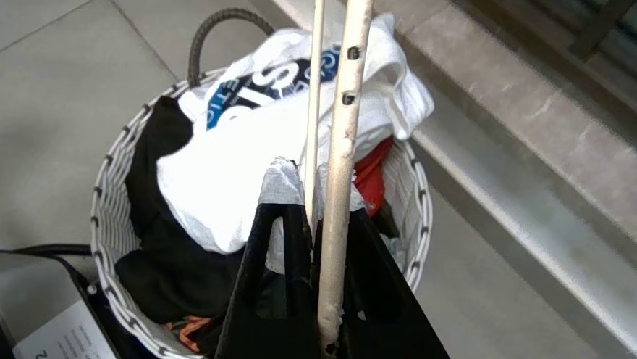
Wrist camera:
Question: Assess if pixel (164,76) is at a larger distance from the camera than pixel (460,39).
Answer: yes

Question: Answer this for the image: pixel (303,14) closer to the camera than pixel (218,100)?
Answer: no

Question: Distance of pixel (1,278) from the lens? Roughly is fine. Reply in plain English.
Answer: From the lens, pixel (1,278) is about 21 inches away.

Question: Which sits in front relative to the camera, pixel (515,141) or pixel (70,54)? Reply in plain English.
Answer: In this photo, of pixel (515,141) and pixel (70,54), the one closer to the camera is pixel (515,141).

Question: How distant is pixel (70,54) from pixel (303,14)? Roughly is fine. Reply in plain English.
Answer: The distance of pixel (303,14) from pixel (70,54) is about 21 inches.

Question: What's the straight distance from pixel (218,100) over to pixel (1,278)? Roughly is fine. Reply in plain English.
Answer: Taking depth into account, pixel (218,100) and pixel (1,278) are 14 inches apart.

